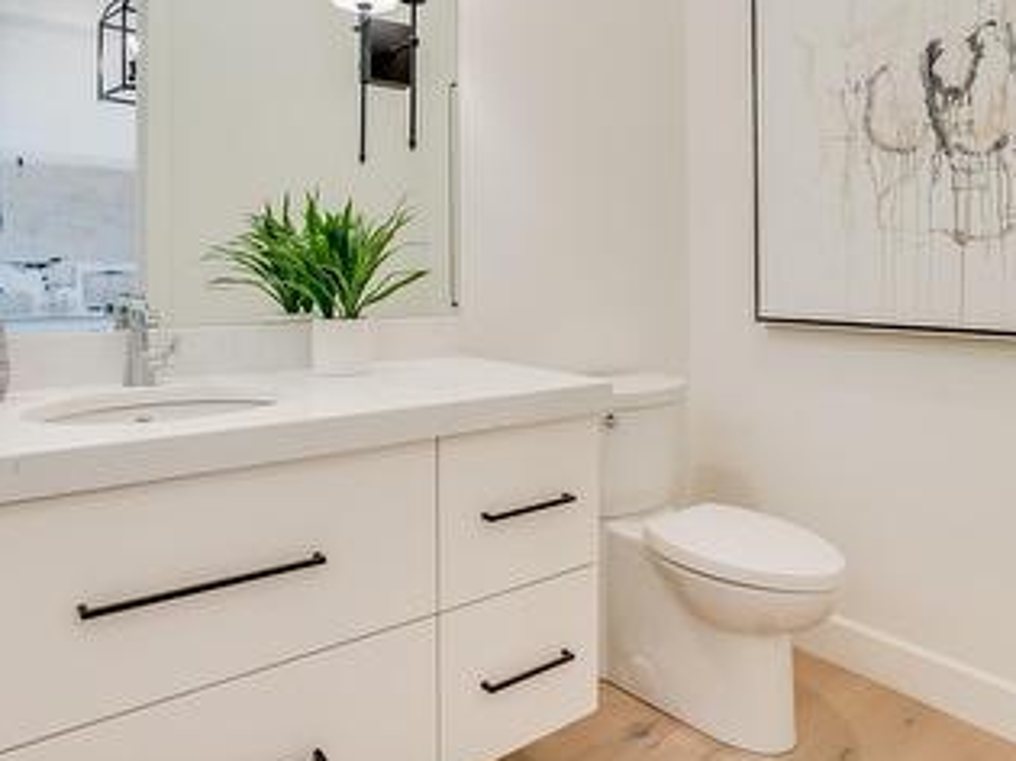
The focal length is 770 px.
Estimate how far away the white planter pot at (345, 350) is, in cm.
159.7
